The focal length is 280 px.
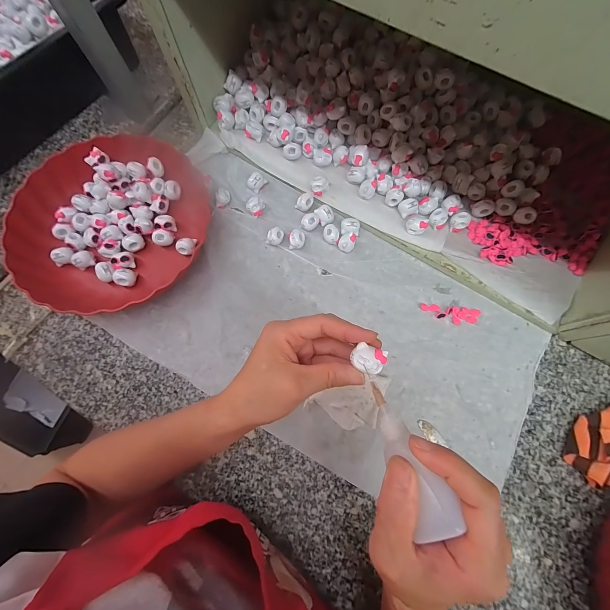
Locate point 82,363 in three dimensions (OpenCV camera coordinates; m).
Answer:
(-0.279, 0.074, 0.356)

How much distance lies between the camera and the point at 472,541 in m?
0.14

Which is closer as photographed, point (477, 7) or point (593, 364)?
point (477, 7)

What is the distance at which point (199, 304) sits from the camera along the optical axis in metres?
0.37

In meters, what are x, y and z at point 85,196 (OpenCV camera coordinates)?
(-0.308, -0.152, 0.398)

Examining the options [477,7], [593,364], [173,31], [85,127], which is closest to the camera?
[477,7]

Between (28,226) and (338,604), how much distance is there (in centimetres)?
57.6

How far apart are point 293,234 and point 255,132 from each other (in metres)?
0.17

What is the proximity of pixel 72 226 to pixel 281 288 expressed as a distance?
0.979 ft

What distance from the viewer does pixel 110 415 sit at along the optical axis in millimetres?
341

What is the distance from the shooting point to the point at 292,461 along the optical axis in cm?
32.7

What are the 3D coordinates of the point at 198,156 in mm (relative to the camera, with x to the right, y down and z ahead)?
(-154, -214, 411)

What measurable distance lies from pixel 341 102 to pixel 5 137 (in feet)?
1.58

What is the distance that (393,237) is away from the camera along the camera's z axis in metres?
0.39

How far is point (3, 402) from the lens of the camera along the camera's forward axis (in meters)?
1.03

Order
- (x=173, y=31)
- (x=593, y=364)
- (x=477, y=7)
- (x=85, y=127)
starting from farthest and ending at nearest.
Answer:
(x=85, y=127) > (x=593, y=364) > (x=173, y=31) > (x=477, y=7)

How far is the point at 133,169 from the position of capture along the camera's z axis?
0.41m

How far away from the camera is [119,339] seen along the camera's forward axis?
0.36 m

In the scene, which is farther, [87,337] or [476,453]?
[87,337]

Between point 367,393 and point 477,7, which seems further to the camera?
point 367,393

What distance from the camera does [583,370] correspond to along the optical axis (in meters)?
0.35

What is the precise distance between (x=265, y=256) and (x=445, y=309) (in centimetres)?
24.8

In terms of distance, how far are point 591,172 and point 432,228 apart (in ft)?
0.79
